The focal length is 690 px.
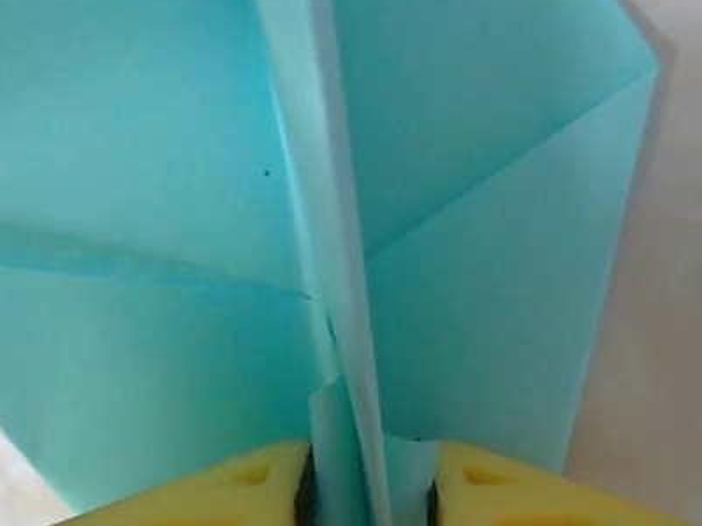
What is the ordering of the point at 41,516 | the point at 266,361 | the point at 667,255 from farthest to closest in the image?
the point at 41,516
the point at 266,361
the point at 667,255

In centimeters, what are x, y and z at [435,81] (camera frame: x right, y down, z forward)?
(1.1, -2.4, 9.1)

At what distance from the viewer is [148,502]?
0.245 ft

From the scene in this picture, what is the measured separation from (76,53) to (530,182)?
0.244 ft

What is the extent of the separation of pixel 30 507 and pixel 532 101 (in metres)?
0.11

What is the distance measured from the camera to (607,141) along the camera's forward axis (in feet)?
0.28

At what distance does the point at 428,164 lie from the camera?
3.66 inches

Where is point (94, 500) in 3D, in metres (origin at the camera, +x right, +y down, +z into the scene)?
(-0.045, 0.041, 0.124)

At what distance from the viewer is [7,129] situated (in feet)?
0.39

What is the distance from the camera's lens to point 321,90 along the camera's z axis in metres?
0.09

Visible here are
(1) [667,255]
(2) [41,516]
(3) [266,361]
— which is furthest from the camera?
(2) [41,516]

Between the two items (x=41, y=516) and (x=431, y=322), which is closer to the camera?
(x=431, y=322)

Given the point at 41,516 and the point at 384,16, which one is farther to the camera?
the point at 41,516

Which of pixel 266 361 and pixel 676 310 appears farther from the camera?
pixel 266 361

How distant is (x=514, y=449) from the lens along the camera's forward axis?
0.315 feet

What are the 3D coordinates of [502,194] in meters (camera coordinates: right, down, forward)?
(0.020, -0.009, 0.091)

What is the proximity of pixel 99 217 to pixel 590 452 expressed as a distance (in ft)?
0.27

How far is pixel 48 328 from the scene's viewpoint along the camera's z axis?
0.399ft

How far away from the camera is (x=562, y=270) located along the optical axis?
3.54 inches

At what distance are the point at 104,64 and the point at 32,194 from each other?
27 mm

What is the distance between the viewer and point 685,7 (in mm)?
80
